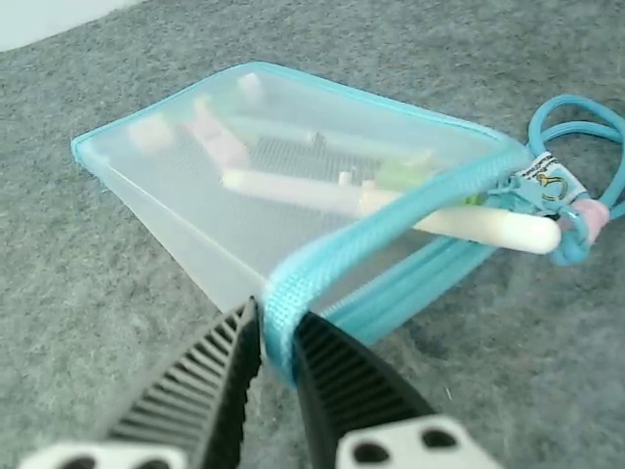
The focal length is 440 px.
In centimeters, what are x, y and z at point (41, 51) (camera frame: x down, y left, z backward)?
(-12.9, 18.7, -30.5)

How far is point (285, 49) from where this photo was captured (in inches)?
10.11

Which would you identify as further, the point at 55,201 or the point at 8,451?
the point at 55,201

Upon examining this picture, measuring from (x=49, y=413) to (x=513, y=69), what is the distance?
0.262 meters

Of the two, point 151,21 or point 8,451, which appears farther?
point 151,21

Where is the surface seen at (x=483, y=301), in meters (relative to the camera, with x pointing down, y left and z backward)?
(0.025, -0.068, -0.173)

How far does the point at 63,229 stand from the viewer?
225 millimetres

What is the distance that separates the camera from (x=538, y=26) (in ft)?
0.744

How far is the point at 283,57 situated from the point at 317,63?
0.024 m

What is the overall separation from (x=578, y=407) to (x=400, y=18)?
0.687 ft

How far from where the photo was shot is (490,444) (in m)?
0.153

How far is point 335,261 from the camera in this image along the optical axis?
121mm

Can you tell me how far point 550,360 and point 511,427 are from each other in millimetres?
28

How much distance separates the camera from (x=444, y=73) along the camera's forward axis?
8.86 inches

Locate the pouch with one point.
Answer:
[196,195]

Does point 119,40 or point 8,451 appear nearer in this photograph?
point 8,451

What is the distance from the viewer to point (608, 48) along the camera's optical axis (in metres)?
0.214

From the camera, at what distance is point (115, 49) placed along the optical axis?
11.39 inches
